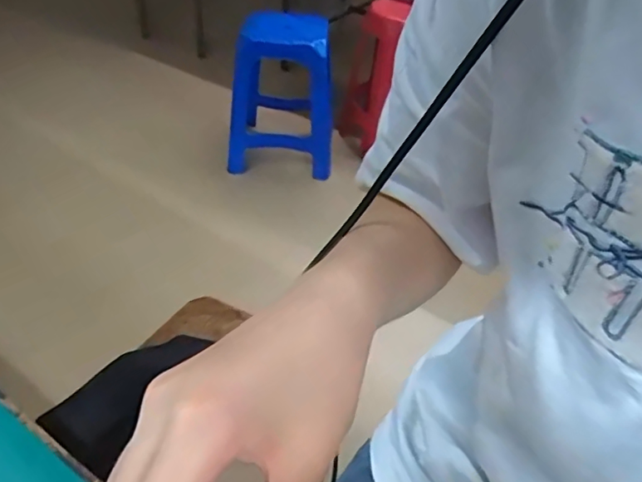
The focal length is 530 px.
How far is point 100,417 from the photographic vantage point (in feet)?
1.805

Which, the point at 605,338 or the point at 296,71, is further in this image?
the point at 296,71

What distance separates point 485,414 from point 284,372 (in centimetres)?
23.3

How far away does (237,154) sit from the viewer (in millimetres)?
1651

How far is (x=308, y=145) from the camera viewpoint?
64.47 inches

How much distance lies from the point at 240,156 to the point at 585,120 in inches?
58.72

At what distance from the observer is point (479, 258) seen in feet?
1.176

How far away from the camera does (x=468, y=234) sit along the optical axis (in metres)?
0.347

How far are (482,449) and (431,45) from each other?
0.271 metres

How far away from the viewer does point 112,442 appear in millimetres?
533

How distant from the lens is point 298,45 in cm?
144.1

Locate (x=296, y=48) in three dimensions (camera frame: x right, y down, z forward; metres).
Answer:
(-0.066, -0.529, 1.438)

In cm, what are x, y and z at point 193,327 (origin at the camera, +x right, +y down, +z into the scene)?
(-16.9, 11.4, 69.9)

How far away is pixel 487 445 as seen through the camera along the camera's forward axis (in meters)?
0.371

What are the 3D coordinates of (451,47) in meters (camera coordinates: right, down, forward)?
(0.064, -0.094, 0.256)

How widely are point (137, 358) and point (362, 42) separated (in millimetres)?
1390

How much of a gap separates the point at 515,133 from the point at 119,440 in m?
0.478

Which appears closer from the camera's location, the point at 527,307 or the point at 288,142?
the point at 527,307

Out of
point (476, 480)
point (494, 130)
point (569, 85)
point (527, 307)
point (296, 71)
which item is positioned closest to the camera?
point (569, 85)

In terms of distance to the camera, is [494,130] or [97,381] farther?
[97,381]

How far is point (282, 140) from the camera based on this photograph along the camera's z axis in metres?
1.674

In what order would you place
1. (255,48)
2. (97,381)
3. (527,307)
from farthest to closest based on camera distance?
(255,48)
(97,381)
(527,307)

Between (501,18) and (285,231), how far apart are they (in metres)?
1.620
